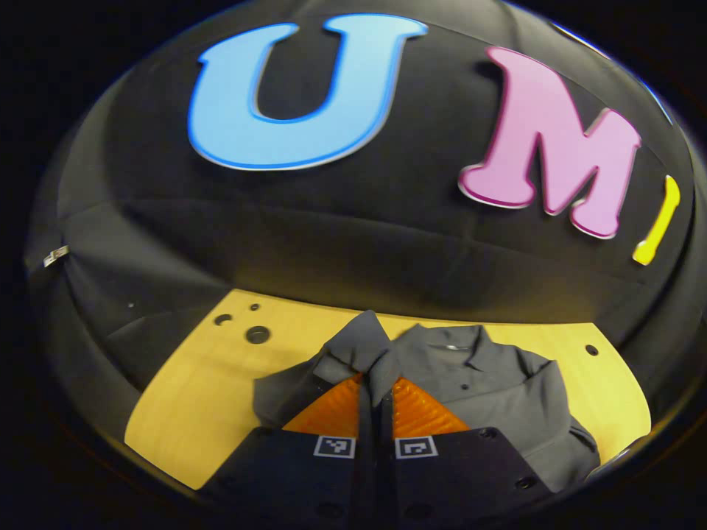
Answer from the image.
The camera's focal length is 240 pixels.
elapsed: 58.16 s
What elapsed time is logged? The logged elapsed time is 58.16 s.
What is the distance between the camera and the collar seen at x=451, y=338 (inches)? I'd estimate 17.7 inches.
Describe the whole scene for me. A gripper with orange ribbed fingers and a black base is over a light wood tabletop, with a dark grey collared garment lying on it and part of the fabric bunched up at the fingertips. Behind the table is a black fabric backdrop with big cutout letters: a blue U, a pink M and a yellow one at the right that looks like an I. The view is strongly curved, like a fisheye lens.
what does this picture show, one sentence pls A gripper with orange fingers at a dark grey garment on a wooden table, in front of a black backdrop with large colored letters.
